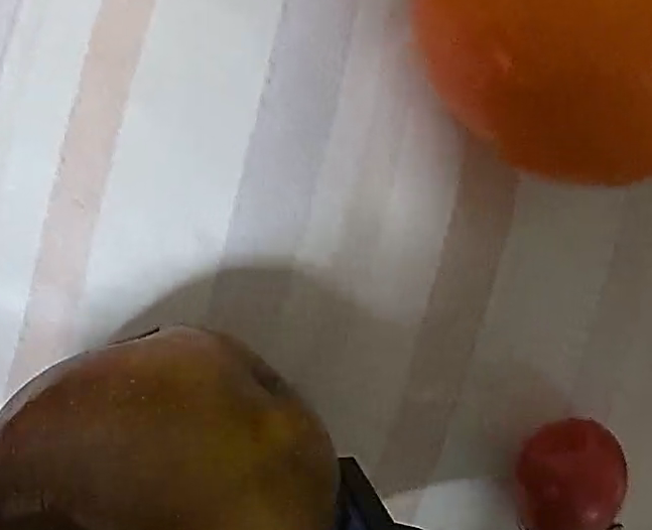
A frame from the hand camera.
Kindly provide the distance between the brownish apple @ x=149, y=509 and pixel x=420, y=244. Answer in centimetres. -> 7.9cm
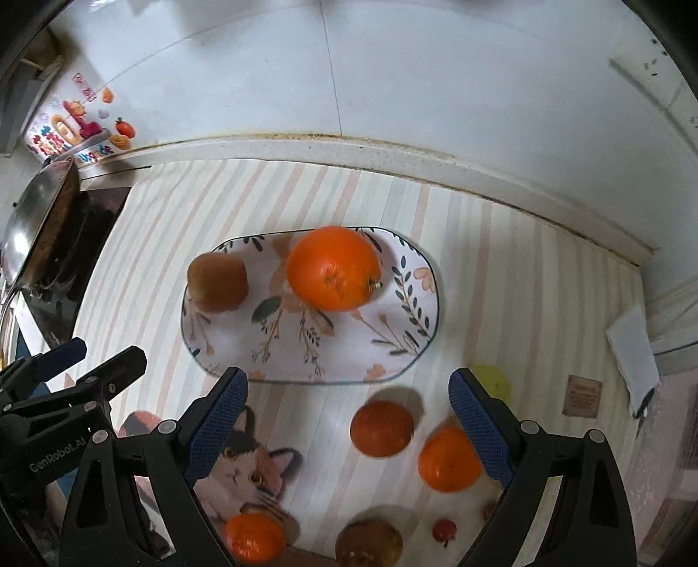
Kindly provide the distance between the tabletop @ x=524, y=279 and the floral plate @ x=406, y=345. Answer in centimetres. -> 17.2cm
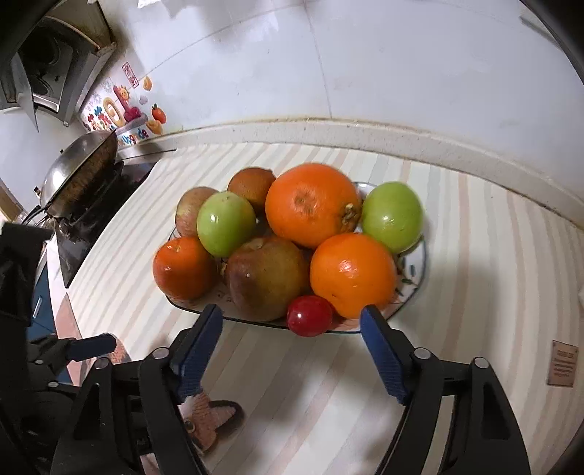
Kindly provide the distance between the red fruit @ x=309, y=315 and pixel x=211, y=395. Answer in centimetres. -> 12.6cm
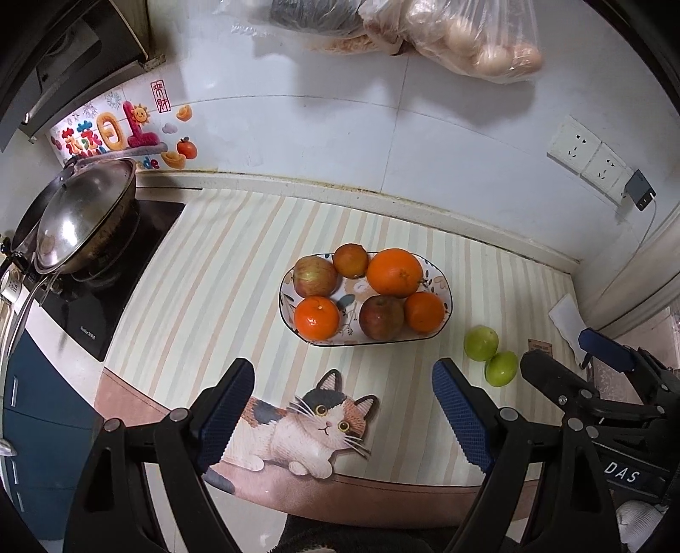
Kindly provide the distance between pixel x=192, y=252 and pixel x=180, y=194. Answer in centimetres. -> 21.8cm
